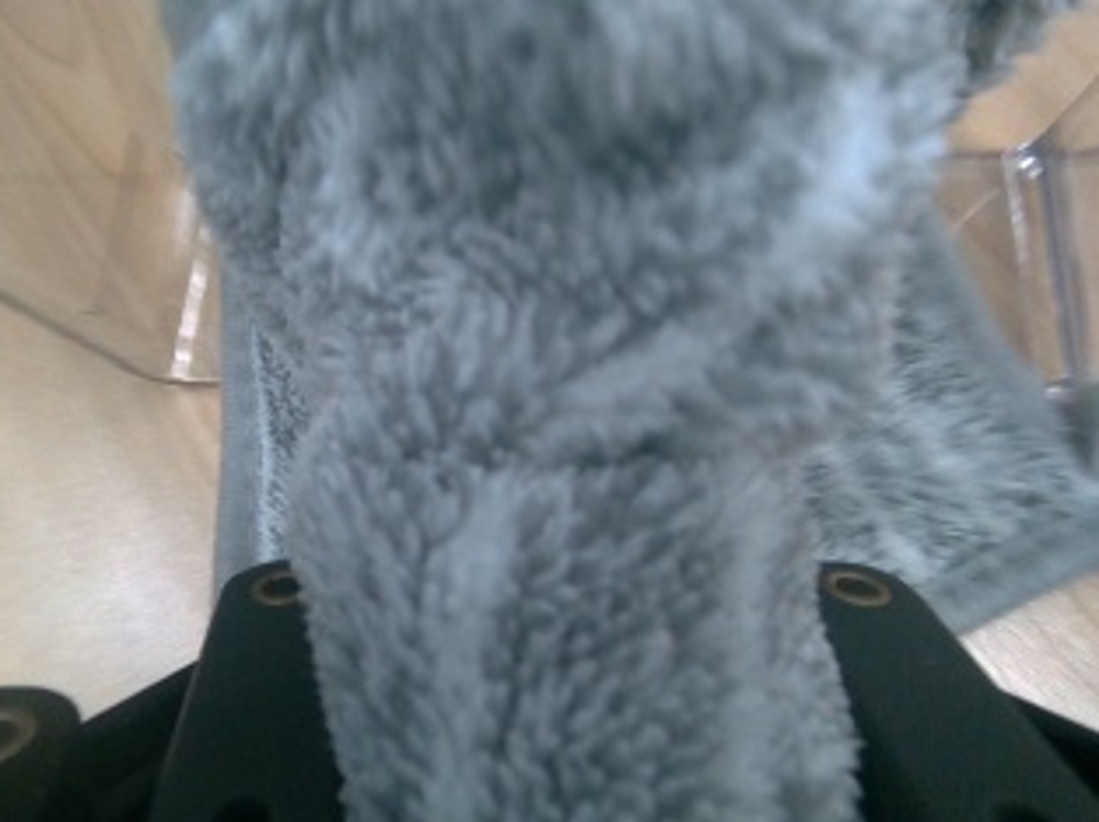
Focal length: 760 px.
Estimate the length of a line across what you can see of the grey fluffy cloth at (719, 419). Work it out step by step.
True size ≈ 14.4 cm
Opposite edges: (225, 419), (1097, 419)
Size in the image = 1097 - 225 = 872 px
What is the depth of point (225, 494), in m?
0.138
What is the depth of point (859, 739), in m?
0.063
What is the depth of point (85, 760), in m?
0.066
